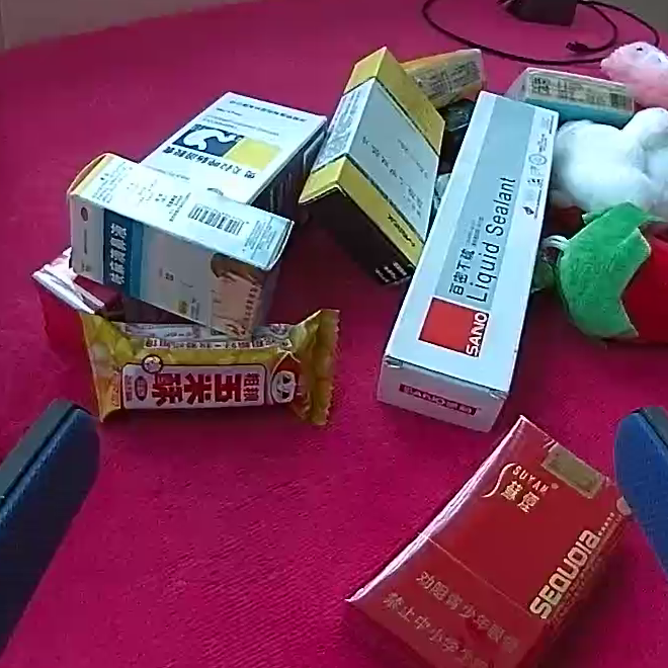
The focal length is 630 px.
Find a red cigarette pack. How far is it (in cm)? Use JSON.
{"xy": [489, 569], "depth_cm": 14.6}
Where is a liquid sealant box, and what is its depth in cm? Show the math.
Position in the image: (466, 260)
Edges: (424, 245), (534, 277)
Size in pixels = √((534 - 424)² + (277 - 245)²) = 115 px
Actual size ≈ 4.4 cm
Distance from the camera = focal length · actual size / size in pixels = 630 · 4.4 / 115 = 24.1 cm
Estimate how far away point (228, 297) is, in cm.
18.9
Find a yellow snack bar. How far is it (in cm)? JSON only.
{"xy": [211, 382], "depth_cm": 19.3}
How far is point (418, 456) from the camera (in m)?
0.20
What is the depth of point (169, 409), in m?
0.21
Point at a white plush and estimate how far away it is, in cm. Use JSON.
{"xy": [632, 168], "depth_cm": 27.4}
